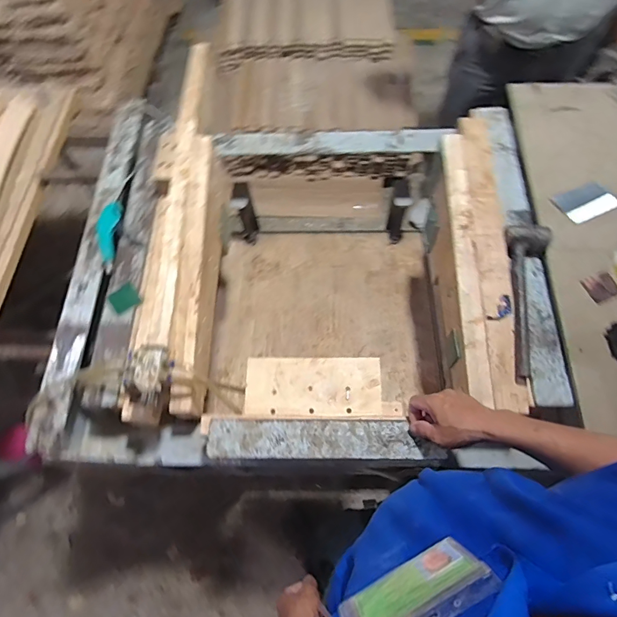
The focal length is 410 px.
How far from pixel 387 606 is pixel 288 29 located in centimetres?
212.3

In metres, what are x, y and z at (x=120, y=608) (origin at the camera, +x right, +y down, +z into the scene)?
(-0.591, 0.943, 1.290)

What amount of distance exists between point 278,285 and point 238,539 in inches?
33.34

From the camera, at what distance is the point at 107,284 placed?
816mm

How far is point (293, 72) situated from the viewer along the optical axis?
5.767 feet

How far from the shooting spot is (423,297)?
4.303 feet

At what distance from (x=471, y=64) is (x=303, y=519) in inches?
59.51

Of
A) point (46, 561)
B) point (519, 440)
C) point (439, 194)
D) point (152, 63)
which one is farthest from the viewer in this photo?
point (152, 63)

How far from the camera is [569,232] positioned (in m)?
0.781

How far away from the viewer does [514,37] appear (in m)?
1.014

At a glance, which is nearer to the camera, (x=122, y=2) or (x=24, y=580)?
(x=24, y=580)

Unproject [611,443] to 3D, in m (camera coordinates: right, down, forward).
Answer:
(0.341, 0.151, 0.453)

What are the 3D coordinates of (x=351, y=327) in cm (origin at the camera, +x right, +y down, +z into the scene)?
(13.4, 5.8, 127.4)

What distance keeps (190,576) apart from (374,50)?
7.244 ft

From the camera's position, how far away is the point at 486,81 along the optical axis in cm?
116.4

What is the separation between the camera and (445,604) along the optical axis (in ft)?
0.802

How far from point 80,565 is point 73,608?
119 mm

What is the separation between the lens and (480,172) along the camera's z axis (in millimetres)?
820

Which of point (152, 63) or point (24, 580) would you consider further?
point (152, 63)

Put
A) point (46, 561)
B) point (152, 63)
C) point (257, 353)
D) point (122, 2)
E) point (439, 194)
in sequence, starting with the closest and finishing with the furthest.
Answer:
point (439, 194) → point (257, 353) → point (46, 561) → point (122, 2) → point (152, 63)

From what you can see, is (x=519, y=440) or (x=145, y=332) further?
(x=145, y=332)

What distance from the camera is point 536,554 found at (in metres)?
0.250

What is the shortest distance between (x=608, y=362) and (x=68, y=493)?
1.636 meters
